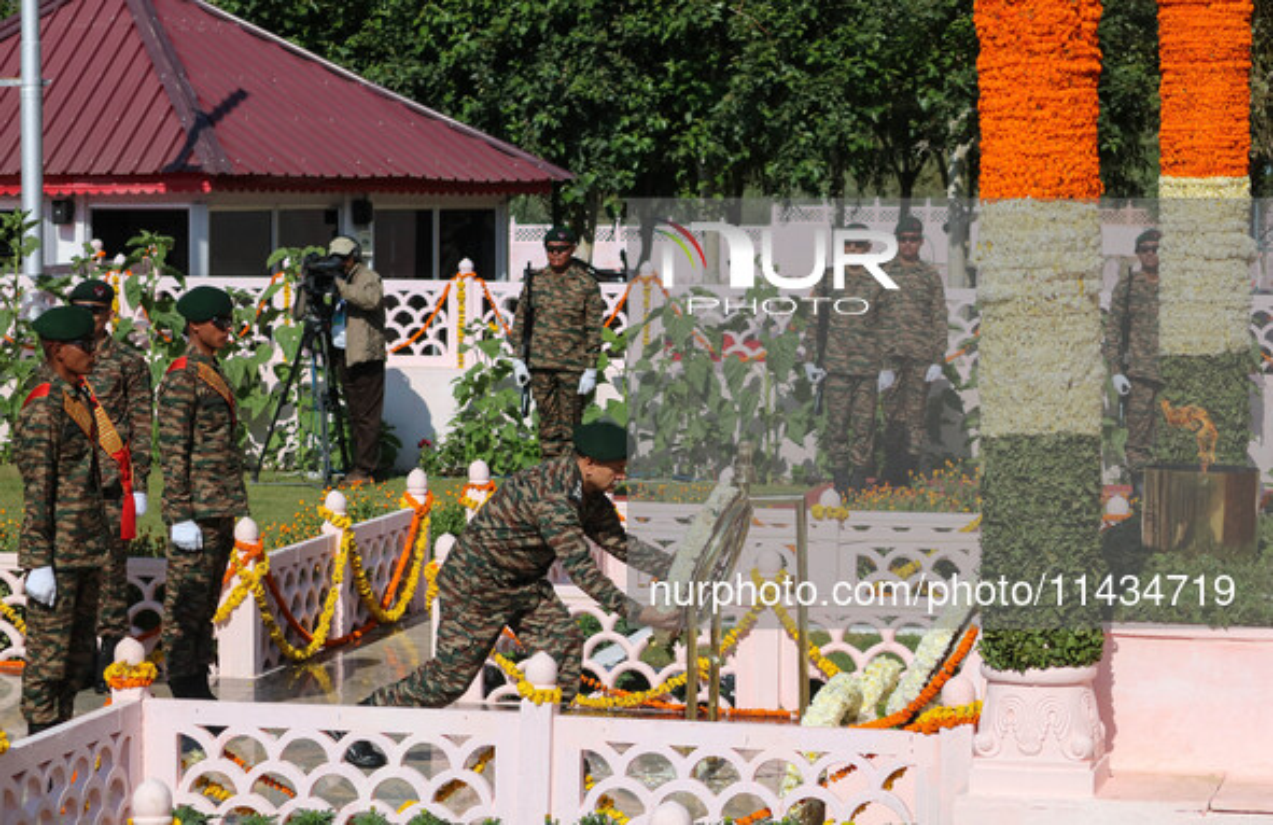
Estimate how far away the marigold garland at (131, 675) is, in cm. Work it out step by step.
Edges: (103, 675), (158, 674)
True span ≈ 18.9 cm
Span in the image = √((158 − 103)² + (675 − 674)²) = 55 px
Focal length ≈ 3990 px
Depth = focal length × true span / span in the image = 3990 × 18.9 / 55 = 1371.1 cm
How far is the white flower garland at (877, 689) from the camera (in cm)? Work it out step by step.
Edges: (894, 657), (857, 723)
True span ≈ 30.8 cm
Span in the image = √((894 − 857)² + (723 − 657)²) = 76 px
Depth = focal length × true span / span in the image = 3990 × 30.8 / 76 = 1617.0 cm
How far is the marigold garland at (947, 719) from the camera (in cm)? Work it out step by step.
Edges: (905, 725), (981, 712)
True span ≈ 26.6 cm
Span in the image = √((981 − 905)² + (725 − 712)²) = 77 px
Depth = focal length × true span / span in the image = 3990 × 26.6 / 77 = 1378.4 cm
